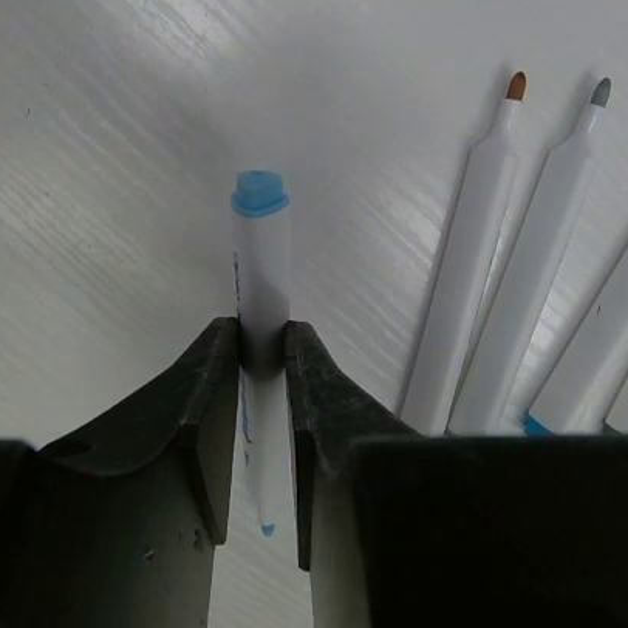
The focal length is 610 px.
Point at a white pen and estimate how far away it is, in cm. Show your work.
Location: (562, 187)
Edge pixels: (514, 250), (557, 266)
Span in the image = sqrt((557 - 514)^2 + (266 - 250)^2) = 46 px
Physical span ≈ 1.2 cm
Distance = focal length * physical span / span in the image = 610 * 1.2 / 46 = 15.9 cm
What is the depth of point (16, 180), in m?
0.155
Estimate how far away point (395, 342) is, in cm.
17.1
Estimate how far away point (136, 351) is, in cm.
17.0
